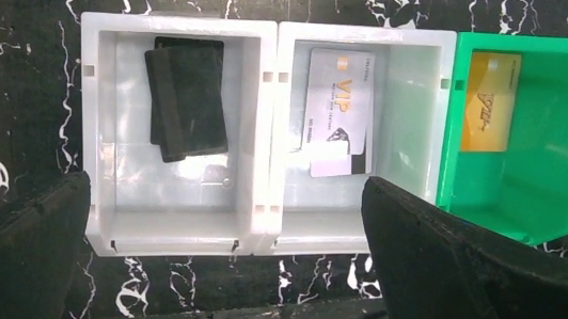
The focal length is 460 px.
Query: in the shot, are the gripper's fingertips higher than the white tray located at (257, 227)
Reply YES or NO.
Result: YES.
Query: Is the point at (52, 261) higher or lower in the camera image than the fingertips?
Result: In the camera image, the point at (52, 261) appears lower than the fingertips.
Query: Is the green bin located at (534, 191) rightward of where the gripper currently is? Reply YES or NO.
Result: YES
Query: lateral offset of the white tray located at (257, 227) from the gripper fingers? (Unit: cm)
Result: From here, 2.1cm right.
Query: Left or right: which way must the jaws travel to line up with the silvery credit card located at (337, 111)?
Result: It's right for the silvery credit card located at (337, 111).
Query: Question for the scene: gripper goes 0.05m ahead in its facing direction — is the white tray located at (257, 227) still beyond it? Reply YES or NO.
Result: YES
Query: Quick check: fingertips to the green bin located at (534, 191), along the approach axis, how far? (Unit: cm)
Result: It's 12.2cm.
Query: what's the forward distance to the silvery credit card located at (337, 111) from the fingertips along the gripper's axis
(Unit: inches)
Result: 6.9in along the approach axis.
